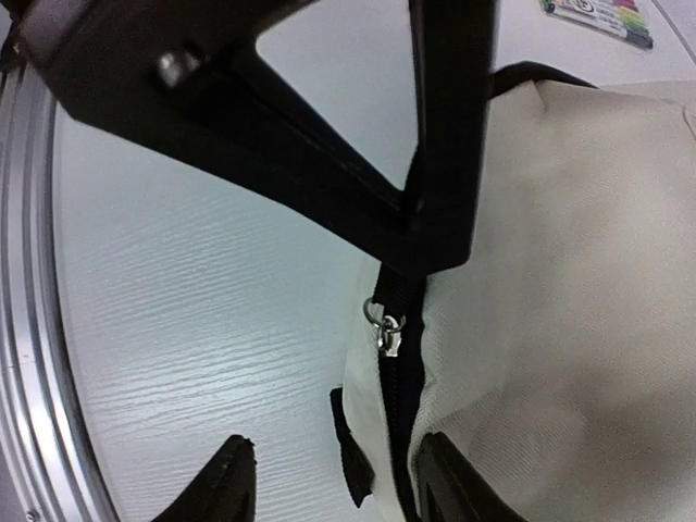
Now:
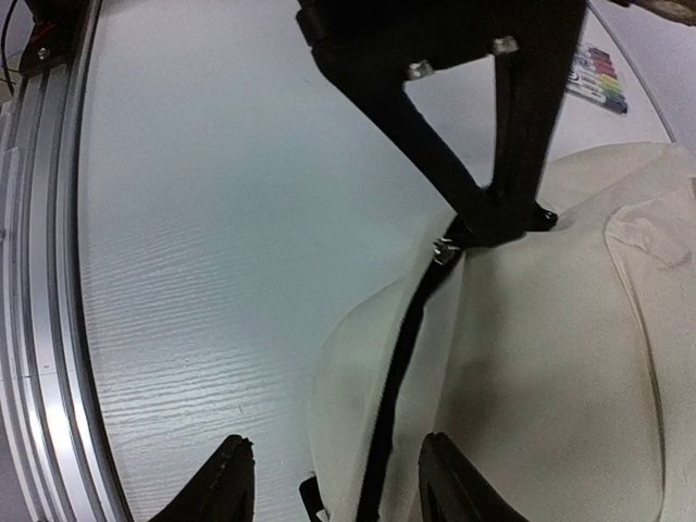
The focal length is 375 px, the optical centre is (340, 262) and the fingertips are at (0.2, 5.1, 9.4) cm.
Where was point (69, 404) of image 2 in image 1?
[49, 406]
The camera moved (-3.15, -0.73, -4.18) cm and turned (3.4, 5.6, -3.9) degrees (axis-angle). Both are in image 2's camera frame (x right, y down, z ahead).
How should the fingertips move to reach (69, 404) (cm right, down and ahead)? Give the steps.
In image 1: (49, 406)
Lens distortion: too large to triangulate
Estimated depth ≈ 21.2 cm
Right of the camera ≈ -19.9 cm
Down from the camera ≈ 10.4 cm
Offset = (right, down, depth) − fingertips = (-19.9, 10.4, 21.2) − (0.2, 5.1, 9.4) = (-20.1, 5.3, 11.8) cm
Between the fingers? no
